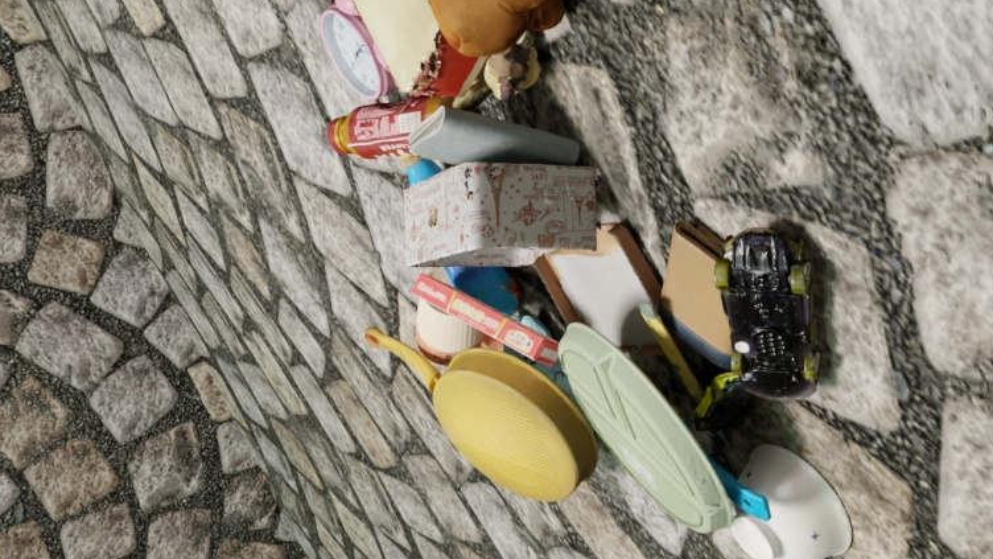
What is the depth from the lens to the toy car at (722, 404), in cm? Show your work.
Edge pixels: (700, 399), (758, 399)
Actual size parallel to the image plane ~ 5.0 cm
Size in pixels = 758 - 700 = 58 px
Focal length ~ 1210 px
Distance = focal length * actual size / size in pixels = 1210 * 5.0 / 58 = 104.3 cm
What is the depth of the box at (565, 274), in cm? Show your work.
Edge pixels: (409, 179), (660, 299)
Actual size parallel to the image plane ~ 25.9 cm
Size in pixels = sqrt((660 - 409)**2 + (299 - 179)**2) = 278 px
Distance = focal length * actual size / size in pixels = 1210 * 25.9 / 278 = 112.7 cm
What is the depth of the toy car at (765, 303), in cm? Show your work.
Edge pixels: (759, 227), (776, 400)
Actual size parallel to the image plane ~ 13.2 cm
Size in pixels = sqrt((776 - 759)**2 + (400 - 227)**2) = 174 px
Distance = focal length * actual size / size in pixels = 1210 * 13.2 / 174 = 91.8 cm
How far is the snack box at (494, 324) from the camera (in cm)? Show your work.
Edge pixels: (414, 281), (558, 358)
Actual size parallel to the image plane ~ 16.7 cm
Size in pixels = sqrt((558 - 414)**2 + (358 - 281)**2) = 163 px
Distance = focal length * actual size / size in pixels = 1210 * 16.7 / 163 = 124.0 cm
